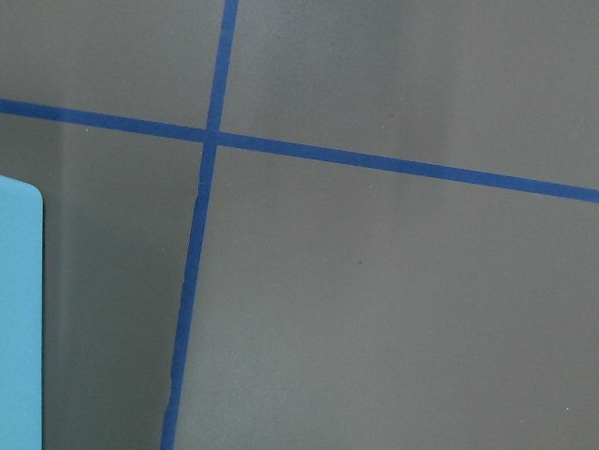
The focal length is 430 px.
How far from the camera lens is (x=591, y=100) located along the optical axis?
0.342 metres

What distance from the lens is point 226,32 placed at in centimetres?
32.2

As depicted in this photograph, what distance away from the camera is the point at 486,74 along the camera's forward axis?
33.6 cm

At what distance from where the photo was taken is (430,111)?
1.096 ft

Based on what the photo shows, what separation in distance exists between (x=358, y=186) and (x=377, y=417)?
0.182m

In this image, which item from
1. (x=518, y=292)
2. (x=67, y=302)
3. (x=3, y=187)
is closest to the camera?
(x=3, y=187)

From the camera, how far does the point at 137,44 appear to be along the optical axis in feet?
1.044

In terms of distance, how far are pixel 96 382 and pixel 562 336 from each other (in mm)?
365

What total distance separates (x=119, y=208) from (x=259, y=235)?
4.16 inches

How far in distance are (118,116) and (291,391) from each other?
24.4 cm

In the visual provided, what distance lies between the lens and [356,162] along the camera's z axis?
13.06 inches

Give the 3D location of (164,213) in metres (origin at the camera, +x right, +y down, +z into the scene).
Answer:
(-0.101, -0.008, 0.323)

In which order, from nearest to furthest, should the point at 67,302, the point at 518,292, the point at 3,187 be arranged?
1. the point at 3,187
2. the point at 67,302
3. the point at 518,292

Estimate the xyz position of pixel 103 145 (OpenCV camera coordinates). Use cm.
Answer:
(-14.5, -5.7, 31.8)

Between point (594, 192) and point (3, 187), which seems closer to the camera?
point (3, 187)

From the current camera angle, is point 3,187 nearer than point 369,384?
Yes

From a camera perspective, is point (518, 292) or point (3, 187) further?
point (518, 292)

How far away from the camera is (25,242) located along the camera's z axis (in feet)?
0.996

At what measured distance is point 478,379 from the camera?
34.3cm

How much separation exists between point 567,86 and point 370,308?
0.772ft

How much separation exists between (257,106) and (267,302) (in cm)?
14.9

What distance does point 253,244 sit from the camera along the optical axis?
328 millimetres

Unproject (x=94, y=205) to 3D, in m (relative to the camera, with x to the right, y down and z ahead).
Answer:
(-0.151, -0.013, 0.319)
